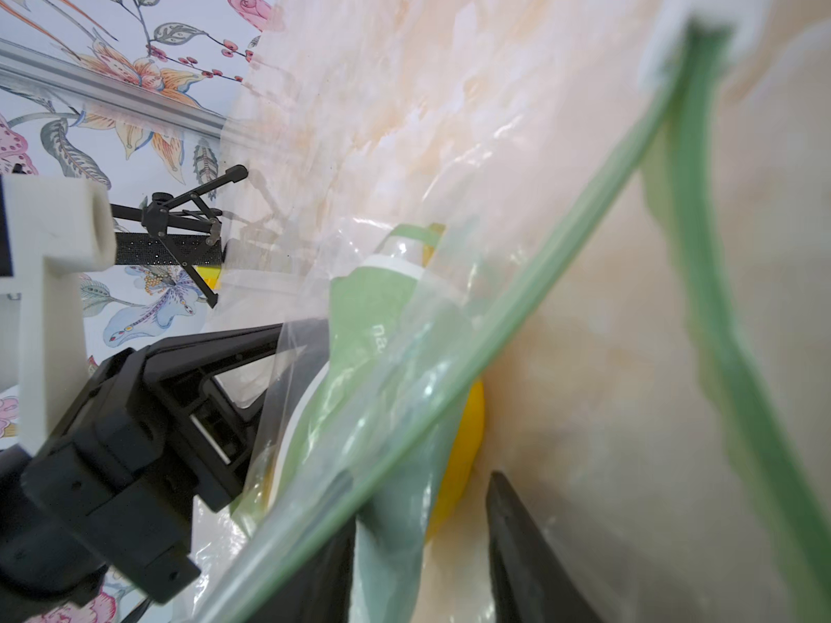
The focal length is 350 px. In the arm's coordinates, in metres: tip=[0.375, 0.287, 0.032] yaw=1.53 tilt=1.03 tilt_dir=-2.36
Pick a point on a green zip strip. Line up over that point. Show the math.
Green zip strip: pixel (828, 593)
Going straight down, the gripper lands at: (429, 497)
Error right in the image ≈ 0.071 m
Error up in the image ≈ 0.002 m
Image right, in the arm's axes = (cos(yaw), sin(yaw)) = (cos(1.53), sin(1.53)) = (0.041, 0.999)
Image up, in the arm's axes = (-sin(yaw), cos(yaw)) = (-0.999, 0.041)
Move = error right × image right + error up × image up = 0.071 × (0.041, 0.999) + 0.002 × (-0.999, 0.041) = (0.001, 0.071) m
New position = tip + move = (0.375, 0.287) + (0.001, 0.071) = (0.376, 0.358) m
Length of the move = √(0.001² + 0.071²) = 0.071 m
Lined up before the move (within 0.02 m)? 0.071 ≥ 0.02, so no
